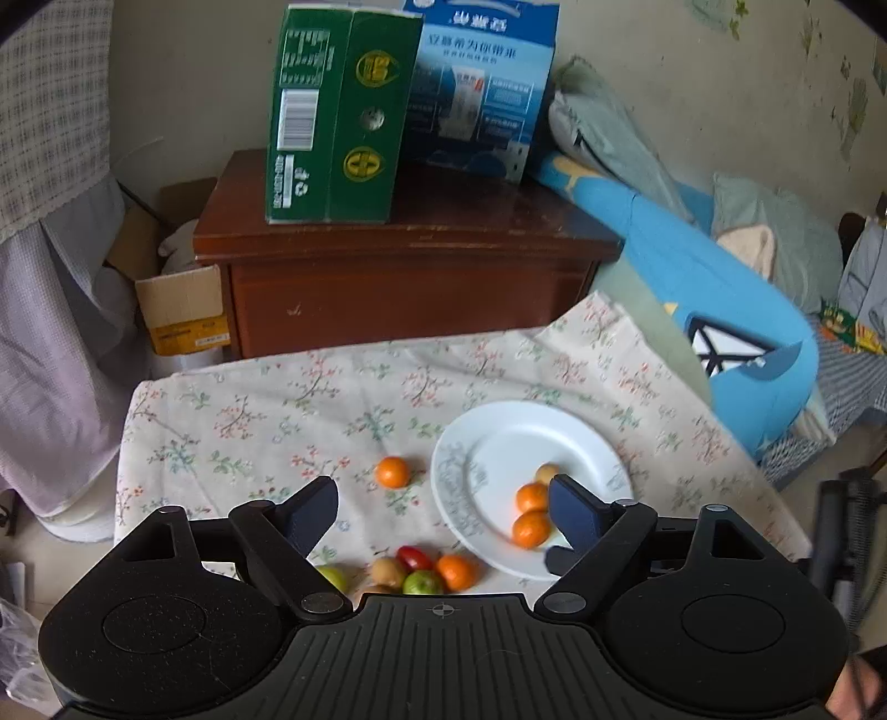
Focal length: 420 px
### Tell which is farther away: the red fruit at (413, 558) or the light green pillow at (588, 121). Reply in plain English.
The light green pillow is further away.

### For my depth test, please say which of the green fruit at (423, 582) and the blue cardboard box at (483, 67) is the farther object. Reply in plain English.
The blue cardboard box, I'd say.

